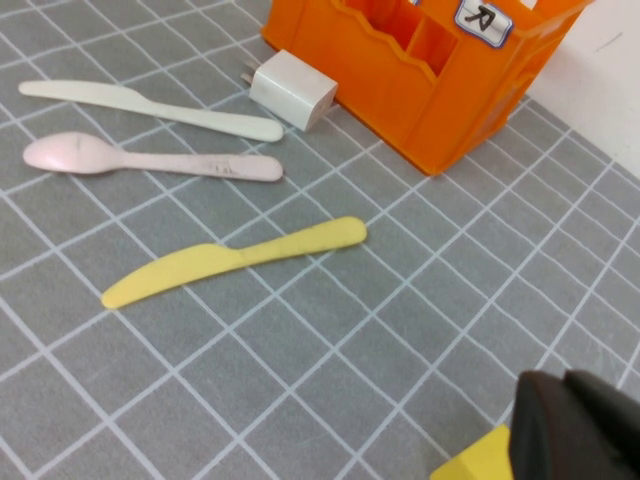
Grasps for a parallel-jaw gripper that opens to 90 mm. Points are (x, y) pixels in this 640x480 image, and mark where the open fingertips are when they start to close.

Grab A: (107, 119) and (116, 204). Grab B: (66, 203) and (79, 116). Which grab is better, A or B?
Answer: B

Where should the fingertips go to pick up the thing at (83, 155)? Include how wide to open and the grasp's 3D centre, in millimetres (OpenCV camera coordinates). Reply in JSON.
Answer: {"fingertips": [[64, 187], [78, 128]], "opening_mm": 53, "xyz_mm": [-154, -61, 382]}

